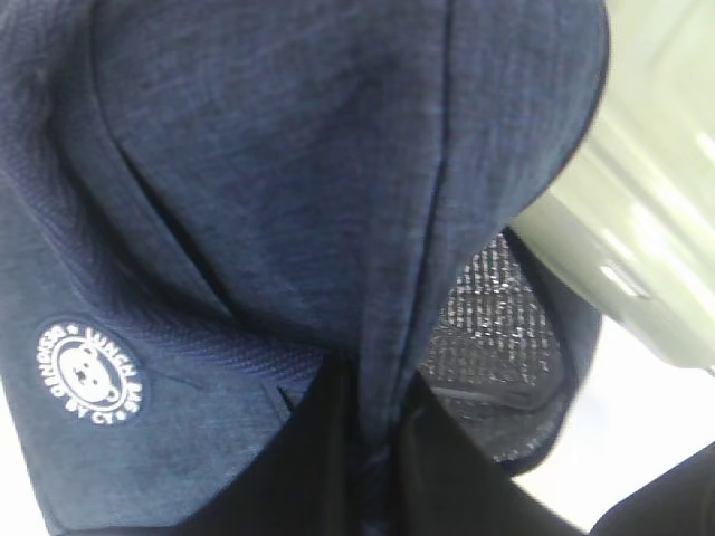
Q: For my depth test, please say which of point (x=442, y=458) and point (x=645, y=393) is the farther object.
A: It's point (x=645, y=393).
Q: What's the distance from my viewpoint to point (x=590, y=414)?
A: That's 0.334 meters.
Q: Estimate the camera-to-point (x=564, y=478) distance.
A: I'd estimate 0.336 meters.
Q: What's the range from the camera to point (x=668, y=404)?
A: About 0.337 meters from the camera.
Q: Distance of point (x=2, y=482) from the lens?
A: Point (x=2, y=482) sits about 0.306 meters away.
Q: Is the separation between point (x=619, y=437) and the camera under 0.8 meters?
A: yep
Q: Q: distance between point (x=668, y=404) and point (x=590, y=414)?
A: Just about 0.049 meters.
